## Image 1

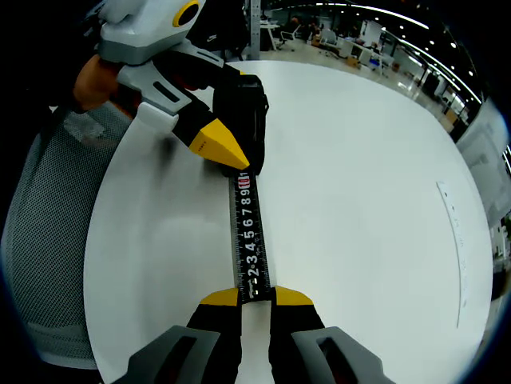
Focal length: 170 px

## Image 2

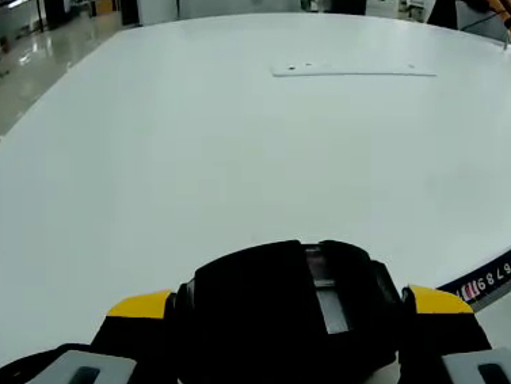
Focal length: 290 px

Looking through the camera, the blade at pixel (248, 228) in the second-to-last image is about 5.1 inches away.
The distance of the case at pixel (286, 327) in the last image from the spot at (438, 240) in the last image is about 6.2 inches.
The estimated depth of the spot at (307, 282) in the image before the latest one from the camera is 4.9 inches.
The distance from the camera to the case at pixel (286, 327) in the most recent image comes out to 2.9 inches.
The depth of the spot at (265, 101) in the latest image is 13.3 inches.
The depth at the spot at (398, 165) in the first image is 6.9 inches.
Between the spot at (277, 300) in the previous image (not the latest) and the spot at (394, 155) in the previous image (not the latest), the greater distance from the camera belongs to the spot at (394, 155) in the previous image (not the latest).
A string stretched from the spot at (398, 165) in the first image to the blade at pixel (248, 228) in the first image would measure 9.0 inches.
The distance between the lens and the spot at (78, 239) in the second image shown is 7.6 inches.
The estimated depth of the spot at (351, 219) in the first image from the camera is 5.7 inches.
